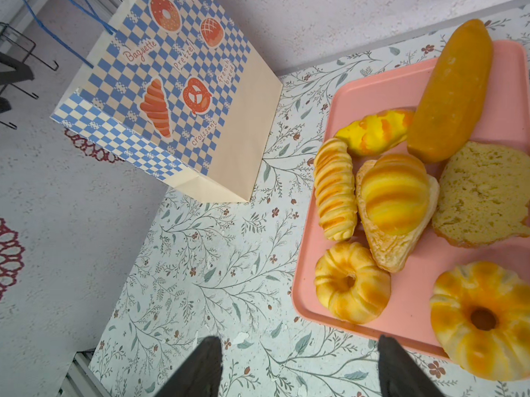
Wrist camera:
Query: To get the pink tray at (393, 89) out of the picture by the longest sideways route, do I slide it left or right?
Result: Left.
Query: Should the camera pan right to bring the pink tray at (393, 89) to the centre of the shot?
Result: Yes.
